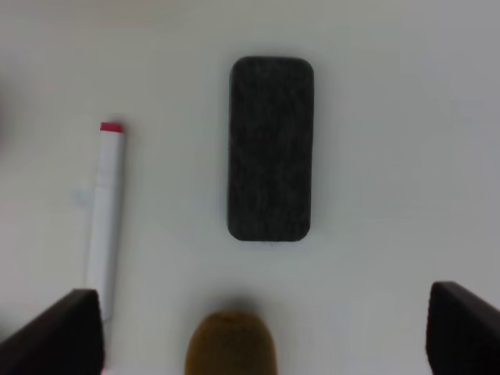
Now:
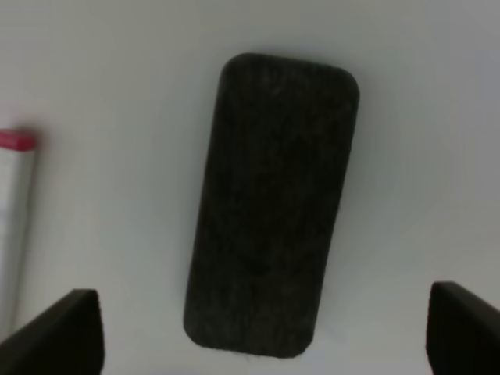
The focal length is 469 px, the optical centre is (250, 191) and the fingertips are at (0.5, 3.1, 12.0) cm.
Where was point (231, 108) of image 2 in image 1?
[239, 89]
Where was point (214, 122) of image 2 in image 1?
[229, 98]
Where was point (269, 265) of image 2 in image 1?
[277, 181]
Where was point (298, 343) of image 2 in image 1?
[301, 229]
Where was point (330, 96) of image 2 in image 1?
[296, 74]
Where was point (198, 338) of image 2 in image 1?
[238, 235]
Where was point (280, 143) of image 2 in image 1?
[272, 106]
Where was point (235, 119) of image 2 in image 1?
[242, 93]
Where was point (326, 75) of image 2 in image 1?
[292, 63]
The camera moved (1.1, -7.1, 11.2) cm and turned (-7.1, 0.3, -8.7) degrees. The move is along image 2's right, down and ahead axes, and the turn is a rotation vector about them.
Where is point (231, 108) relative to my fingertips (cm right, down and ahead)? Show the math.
Match in image 1: (239, 89)
Lens distortion: small
With the camera's turn undone = (239, 89) rotated by (7.1, -0.3, 8.7) degrees = (257, 26)
Disparity in y = 26 - 108 = -82 px
Pixels from centre = 26 - 191 = -165 px
Depth = (focal length × move down - pixels from centre × move ahead) / disparity = (469 × (-7.1) - (-165) × 11.2) / (-82) = (-3329.9 - (-1848)) / (-82) = -1481.9 / (-82) = 18.1 cm
Right of the camera = (x - centre x) × depth / focal length = (231 - 250) × 18.1 / 469 = -0.7 cm
Down from the camera = (y - centre y) × depth / focal length = (108 - 191) × 18.1 / 469 = -3.2 cm
From the fingertips = (right, down, depth) - fingertips = (-0.7, -3.2, 18.1) - (0.5, 3.1, 12.0) = (-1.2, -6.3, 6.1) cm
Is that point where the fingertips would close? no
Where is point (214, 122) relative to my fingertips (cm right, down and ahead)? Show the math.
Match in image 1: (229, 98)
Lens distortion: small
With the camera's turn undone = (229, 98) rotated by (7.1, -0.3, 8.7) degrees = (245, 34)
Disparity in y = 34 - 122 = -88 px
Pixels from centre = 34 - 191 = -157 px
Depth = (focal length × move down - pixels from centre × move ahead) / disparity = (469 × (-7.1) - (-157) × 11.2) / (-88) = (-3329.9 - (-1758.4)) / (-88) = -1571.5 / (-88) = 17.9 cm
Right of the camera = (x - centre x) × depth / focal length = (214 - 250) × 17.9 / 469 = -1.4 cm
Down from the camera = (y - centre y) × depth / focal length = (122 - 191) × 17.9 / 469 = -2.6 cm
From the fingertips = (right, down, depth) - fingertips = (-1.4, -2.6, 17.9) - (0.5, 3.1, 12.0) = (-1.9, -5.7, 5.9) cm
Is that point where the fingertips would close? no
